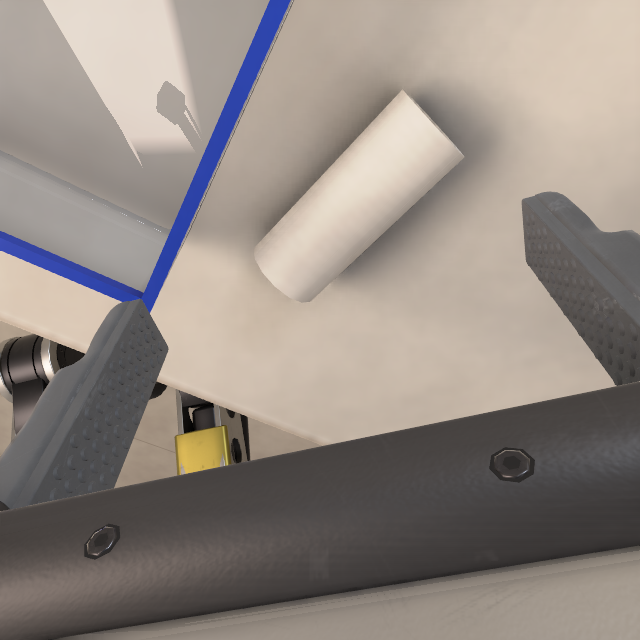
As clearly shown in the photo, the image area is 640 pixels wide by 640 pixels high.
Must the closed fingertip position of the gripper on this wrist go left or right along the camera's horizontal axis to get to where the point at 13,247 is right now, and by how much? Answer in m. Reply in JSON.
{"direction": "left", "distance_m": 0.112}

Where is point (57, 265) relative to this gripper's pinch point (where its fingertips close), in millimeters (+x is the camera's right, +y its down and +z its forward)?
(-98, -8, 36)

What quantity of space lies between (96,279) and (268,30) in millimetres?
106

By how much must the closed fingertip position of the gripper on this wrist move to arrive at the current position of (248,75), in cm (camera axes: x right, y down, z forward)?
(-2.4, -6.1, 0.1)

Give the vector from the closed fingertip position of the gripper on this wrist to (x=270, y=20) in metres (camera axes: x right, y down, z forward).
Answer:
(-0.017, -0.072, -0.006)

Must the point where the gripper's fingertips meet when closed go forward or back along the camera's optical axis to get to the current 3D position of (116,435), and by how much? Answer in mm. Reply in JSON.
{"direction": "back", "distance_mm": 27}

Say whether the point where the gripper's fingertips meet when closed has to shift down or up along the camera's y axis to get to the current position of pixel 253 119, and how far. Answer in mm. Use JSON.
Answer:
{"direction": "up", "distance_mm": 73}

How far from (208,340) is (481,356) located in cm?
15.1

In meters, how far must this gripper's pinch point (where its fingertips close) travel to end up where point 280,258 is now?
0.071

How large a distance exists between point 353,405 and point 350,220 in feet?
0.452

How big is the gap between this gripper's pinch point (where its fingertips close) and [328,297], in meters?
0.116

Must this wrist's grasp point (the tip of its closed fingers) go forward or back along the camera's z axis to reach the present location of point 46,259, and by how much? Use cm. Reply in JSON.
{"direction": "forward", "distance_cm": 3.5}

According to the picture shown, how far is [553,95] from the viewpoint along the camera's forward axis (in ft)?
0.703

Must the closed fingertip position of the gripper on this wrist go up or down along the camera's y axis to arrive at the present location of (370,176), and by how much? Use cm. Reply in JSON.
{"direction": "up", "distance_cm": 4.3}

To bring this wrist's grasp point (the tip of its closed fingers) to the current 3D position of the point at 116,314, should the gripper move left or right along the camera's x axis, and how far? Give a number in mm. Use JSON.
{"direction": "left", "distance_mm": 61}

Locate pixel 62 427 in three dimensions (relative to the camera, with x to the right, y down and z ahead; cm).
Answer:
(-5.5, 2.3, 11.1)

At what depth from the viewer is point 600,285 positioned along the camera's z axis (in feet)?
0.328

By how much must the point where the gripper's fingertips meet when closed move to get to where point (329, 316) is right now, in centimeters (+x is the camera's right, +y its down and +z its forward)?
(0.2, 1.0, 12.2)

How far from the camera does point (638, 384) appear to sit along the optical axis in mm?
62

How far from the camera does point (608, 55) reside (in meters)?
0.206
